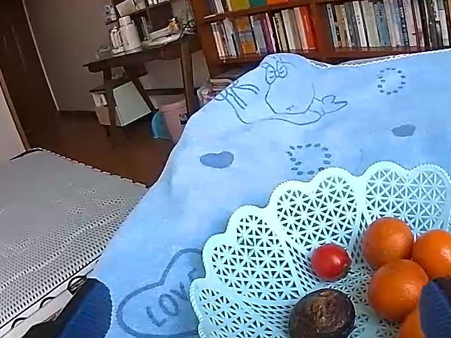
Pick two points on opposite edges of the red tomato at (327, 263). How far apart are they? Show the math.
Actual size ≈ 2.7 cm
Opposite edges: (314, 272), (346, 251)
Size in the image = √((346 - 314)² + (272 - 251)²) = 38 px
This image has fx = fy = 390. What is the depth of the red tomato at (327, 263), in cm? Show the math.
Distance = focal length · actual size / size in the image = 390 · 2.7 / 38 = 27.7 cm
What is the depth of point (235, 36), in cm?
208.6
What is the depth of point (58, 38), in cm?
421.2
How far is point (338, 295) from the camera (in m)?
0.228
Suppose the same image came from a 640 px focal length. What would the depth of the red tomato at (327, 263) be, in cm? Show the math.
Distance = focal length · actual size / size in the image = 640 · 2.7 / 38 = 45.5 cm
